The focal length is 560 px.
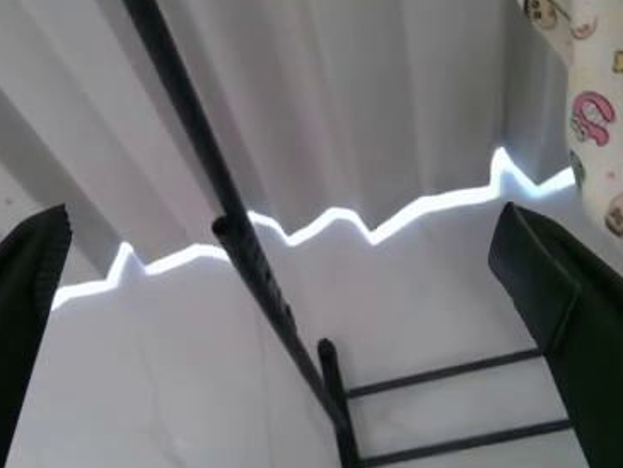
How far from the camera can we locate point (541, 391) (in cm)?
115.7

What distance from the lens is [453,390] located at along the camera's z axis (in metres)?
1.189

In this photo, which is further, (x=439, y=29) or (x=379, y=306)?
(x=379, y=306)

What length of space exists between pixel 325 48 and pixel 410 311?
61.7 cm

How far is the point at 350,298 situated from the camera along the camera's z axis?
1.329 metres

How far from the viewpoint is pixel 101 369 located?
4.386 feet

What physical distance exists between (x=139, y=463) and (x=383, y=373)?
1.937 ft

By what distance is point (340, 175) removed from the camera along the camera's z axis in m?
1.319

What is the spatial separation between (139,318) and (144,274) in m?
0.125

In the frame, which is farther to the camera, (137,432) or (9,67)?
(137,432)

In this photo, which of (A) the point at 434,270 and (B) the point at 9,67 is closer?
(B) the point at 9,67

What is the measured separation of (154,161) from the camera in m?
1.175

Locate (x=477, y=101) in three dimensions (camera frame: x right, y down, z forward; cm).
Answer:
(33.1, -26.9, 118.0)

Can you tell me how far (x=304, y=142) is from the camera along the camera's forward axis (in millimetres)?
1227

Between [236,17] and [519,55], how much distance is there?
54.5 cm

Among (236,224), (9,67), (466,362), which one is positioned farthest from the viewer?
(466,362)

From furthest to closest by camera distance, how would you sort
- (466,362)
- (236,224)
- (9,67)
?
(466,362) → (9,67) → (236,224)

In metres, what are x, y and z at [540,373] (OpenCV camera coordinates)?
(0.456, 0.283, 1.178)

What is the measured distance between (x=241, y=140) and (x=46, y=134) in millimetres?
405

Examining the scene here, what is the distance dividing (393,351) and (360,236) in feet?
0.970

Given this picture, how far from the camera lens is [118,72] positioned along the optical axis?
3.186 ft

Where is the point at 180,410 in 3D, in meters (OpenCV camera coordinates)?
(-0.311, 0.417, 1.260)

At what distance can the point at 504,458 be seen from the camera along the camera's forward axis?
110.0cm
